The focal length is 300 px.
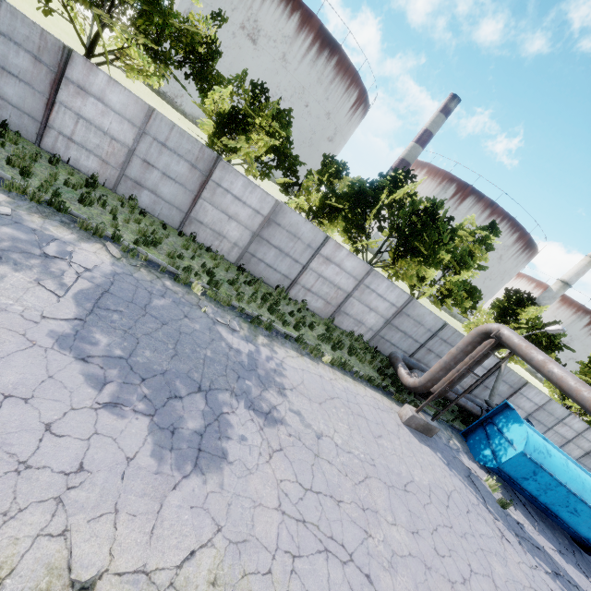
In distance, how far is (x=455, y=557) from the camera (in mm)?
7676

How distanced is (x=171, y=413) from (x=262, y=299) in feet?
24.2

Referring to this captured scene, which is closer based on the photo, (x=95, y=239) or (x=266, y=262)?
(x=95, y=239)

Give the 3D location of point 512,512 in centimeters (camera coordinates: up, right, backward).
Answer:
(-860, 864, -1174)

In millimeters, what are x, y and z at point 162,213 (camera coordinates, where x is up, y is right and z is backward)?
(3561, -5814, -12875)

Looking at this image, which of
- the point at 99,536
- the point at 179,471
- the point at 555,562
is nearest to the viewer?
the point at 99,536

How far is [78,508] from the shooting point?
3.92 m

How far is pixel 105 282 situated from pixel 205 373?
141 inches

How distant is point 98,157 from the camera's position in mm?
11711

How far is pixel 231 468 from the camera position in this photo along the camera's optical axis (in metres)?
5.74

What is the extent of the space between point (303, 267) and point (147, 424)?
1041 centimetres

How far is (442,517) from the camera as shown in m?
8.67

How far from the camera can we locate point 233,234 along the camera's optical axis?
44.2 ft

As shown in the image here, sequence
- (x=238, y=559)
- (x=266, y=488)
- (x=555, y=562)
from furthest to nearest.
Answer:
(x=555, y=562)
(x=266, y=488)
(x=238, y=559)

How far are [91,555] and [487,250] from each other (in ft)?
81.1

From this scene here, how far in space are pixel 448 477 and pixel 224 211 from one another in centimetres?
1363

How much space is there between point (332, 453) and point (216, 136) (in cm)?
1554

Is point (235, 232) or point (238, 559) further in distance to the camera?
point (235, 232)

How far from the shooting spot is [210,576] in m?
4.22

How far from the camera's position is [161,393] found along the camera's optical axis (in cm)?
606

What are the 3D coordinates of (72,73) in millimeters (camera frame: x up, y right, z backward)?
(7886, -7918, -10492)

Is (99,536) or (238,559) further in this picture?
(238,559)

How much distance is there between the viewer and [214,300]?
33.8ft
